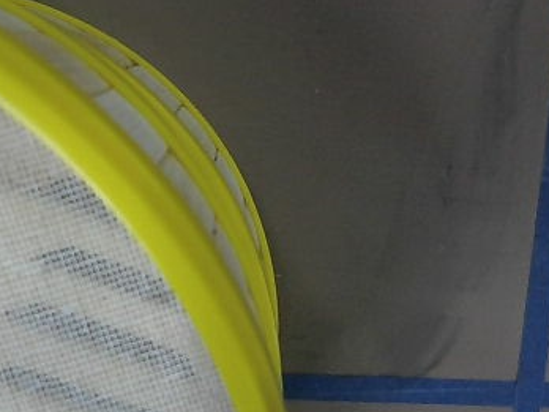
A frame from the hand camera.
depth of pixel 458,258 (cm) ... 25.1
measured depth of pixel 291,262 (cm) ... 24.8
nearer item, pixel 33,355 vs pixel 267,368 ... pixel 267,368
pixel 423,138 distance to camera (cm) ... 24.2
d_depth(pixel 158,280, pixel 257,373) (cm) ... 2.5
